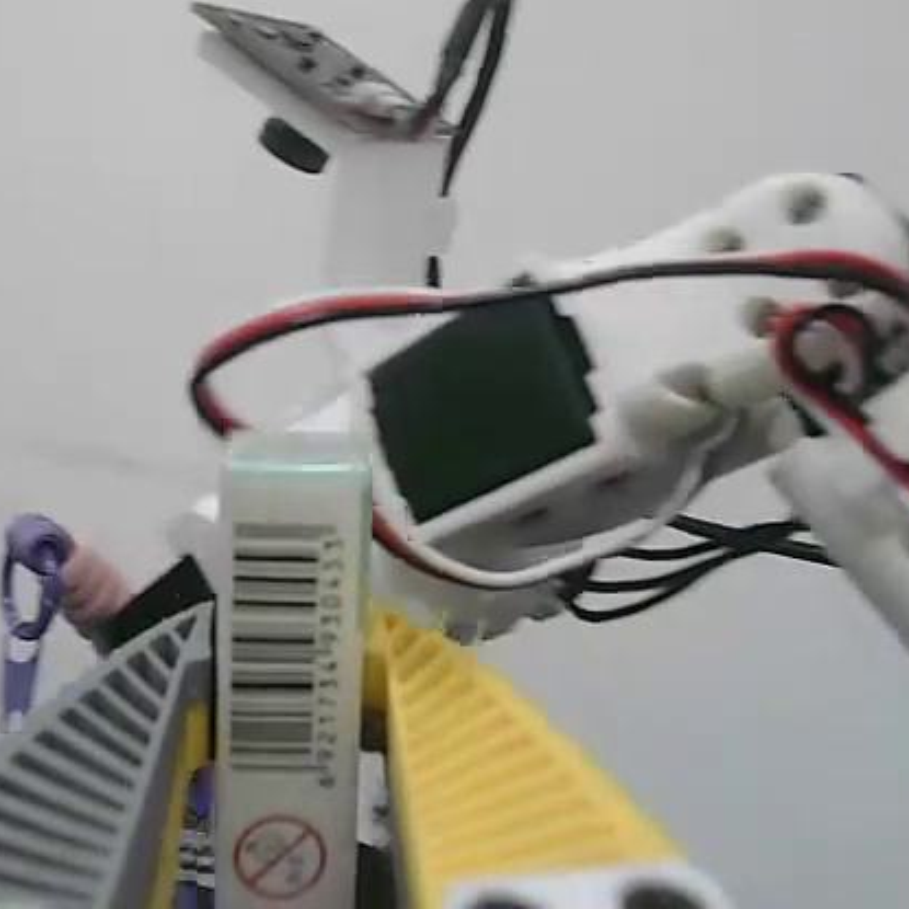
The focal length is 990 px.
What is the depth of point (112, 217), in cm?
90.6
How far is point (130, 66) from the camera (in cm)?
90.1
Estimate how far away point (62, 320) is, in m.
0.931
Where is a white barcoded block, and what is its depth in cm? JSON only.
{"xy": [290, 658], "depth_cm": 11.8}
